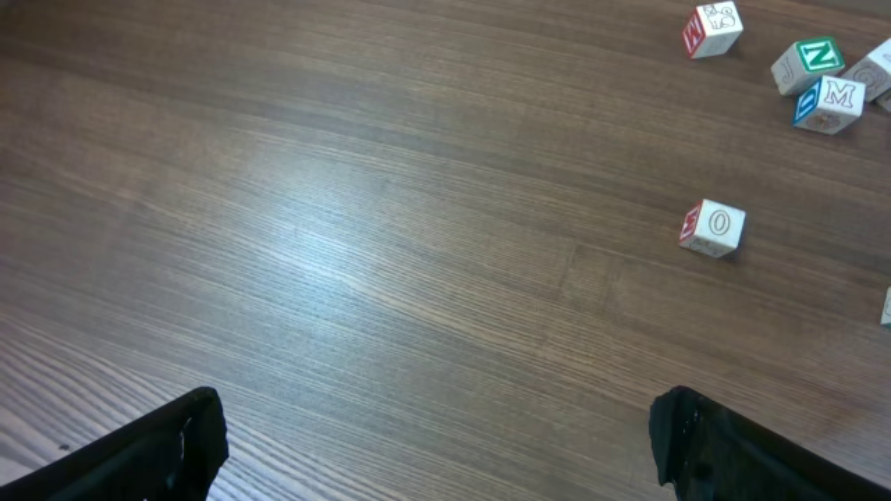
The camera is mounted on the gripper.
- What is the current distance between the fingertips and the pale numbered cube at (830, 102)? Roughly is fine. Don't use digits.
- four hundred twenty-seven millimetres
